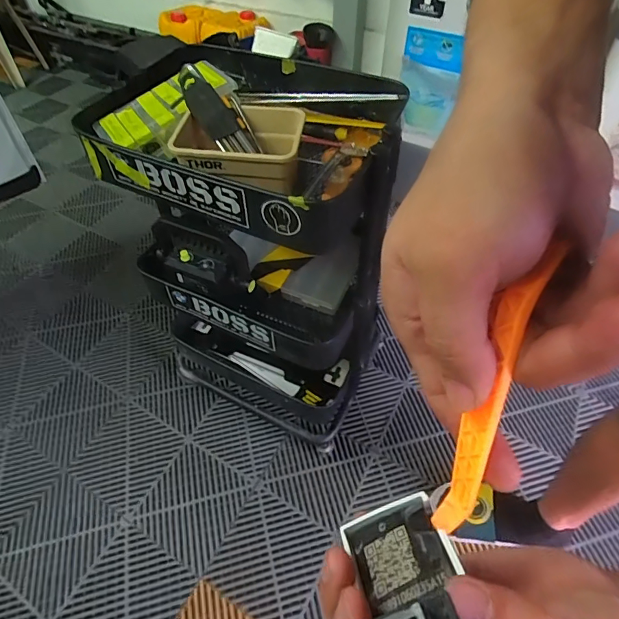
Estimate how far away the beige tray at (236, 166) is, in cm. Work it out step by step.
Edge pixels: (167, 141), (297, 161)
Physical size ~ 16.9 cm
Size in the image = sqrt((297 - 167)**2 + (161 - 141)**2) = 132 px
Focal length ~ 450 px
Distance from the camera = focal length * physical size / size in the image = 450 * 16.9 / 132 = 57.6 cm
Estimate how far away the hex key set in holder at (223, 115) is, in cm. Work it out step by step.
Edge pixels: (182, 69), (258, 153)
Physical size ~ 14.8 cm
Size in the image = sqrt((258 - 182)**2 + (153 - 69)**2) = 113 px
Distance from the camera = focal length * physical size / size in the image = 450 * 14.8 / 113 = 58.9 cm
